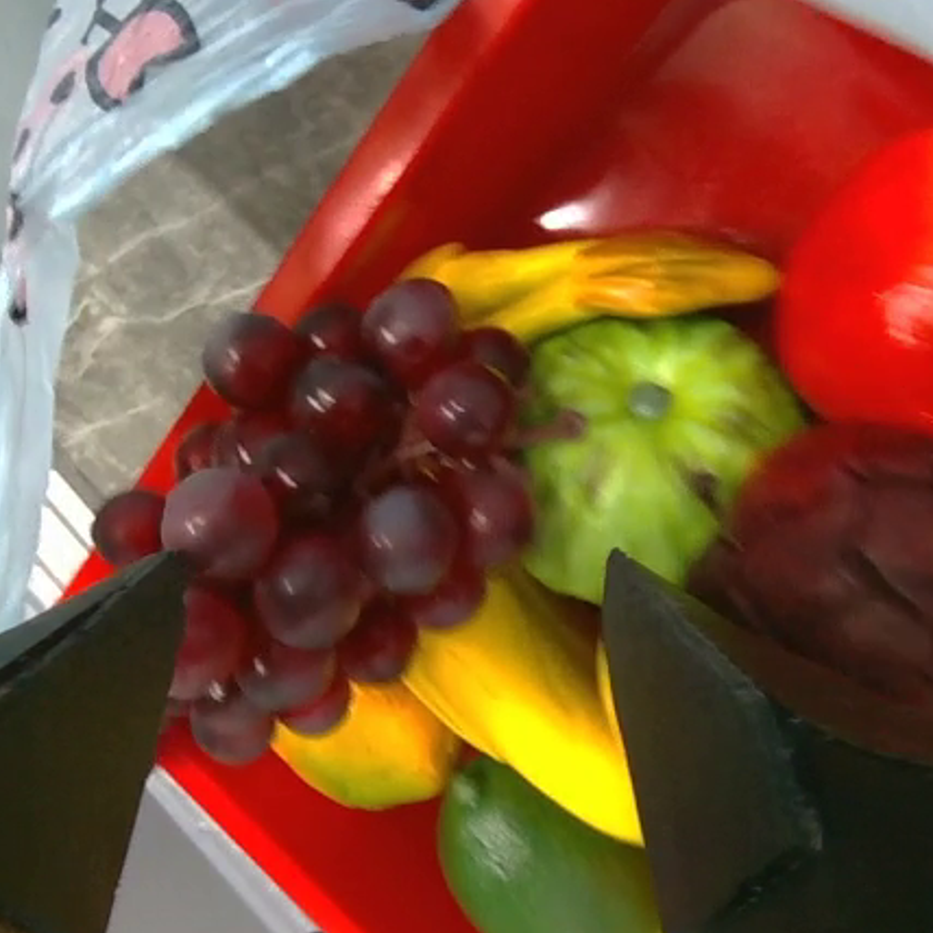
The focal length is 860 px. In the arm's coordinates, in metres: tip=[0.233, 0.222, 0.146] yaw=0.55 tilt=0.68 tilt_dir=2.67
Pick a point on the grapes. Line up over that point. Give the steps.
Grapes: at (334, 485)
Spot straight below the gripper: (410, 553)
Gap right in the picture ≈ -0.017 m
Gap up in the picture ≈ 0.010 m
Picture right, in the arm's axes = (cos(yaw), sin(yaw)) = (cos(0.55), sin(0.55)) = (0.853, 0.523)
Picture up, in the arm's axes = (-sin(yaw), cos(yaw)) = (-0.523, 0.853)
Move = gap right × picture right + gap up × picture up = -0.017 × (0.853, 0.523) + 0.010 × (-0.523, 0.853) = (-0.020, 0.000) m
Goal = tip + move = (0.233, 0.222) + (-0.020, 0.000) = (0.213, 0.222) m
Length of the move = √((-0.020)² + 0.000²) = 0.02000 m
Lined up to begin with (within 0.02 m)? 0.02000 ≥ 0.02, so no
